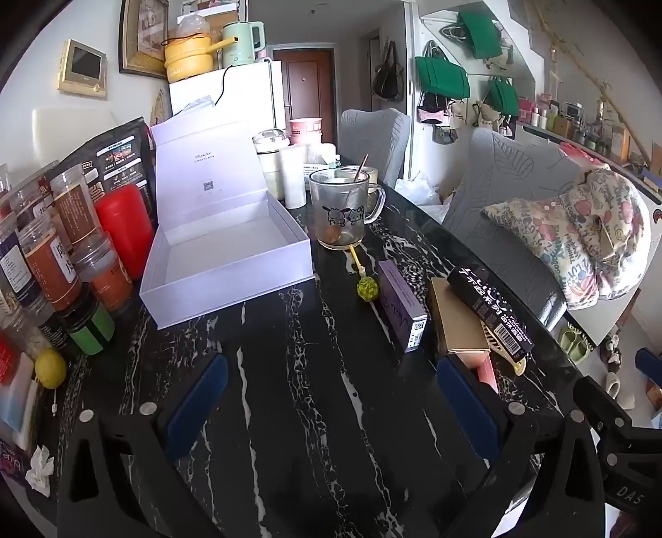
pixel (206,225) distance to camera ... 17 in
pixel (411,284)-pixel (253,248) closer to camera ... Pixel (411,284)
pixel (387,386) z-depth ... 8 in
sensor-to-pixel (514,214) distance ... 14 in
